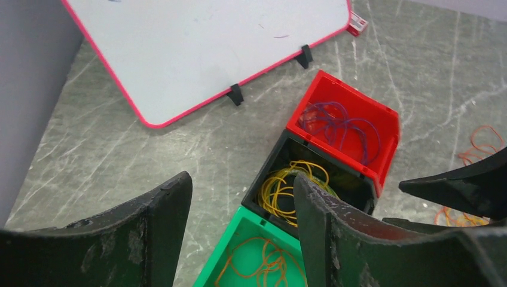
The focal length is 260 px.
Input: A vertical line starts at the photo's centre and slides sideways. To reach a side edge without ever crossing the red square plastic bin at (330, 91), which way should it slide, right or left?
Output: left
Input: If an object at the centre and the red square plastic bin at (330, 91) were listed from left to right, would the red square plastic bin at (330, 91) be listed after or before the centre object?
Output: after
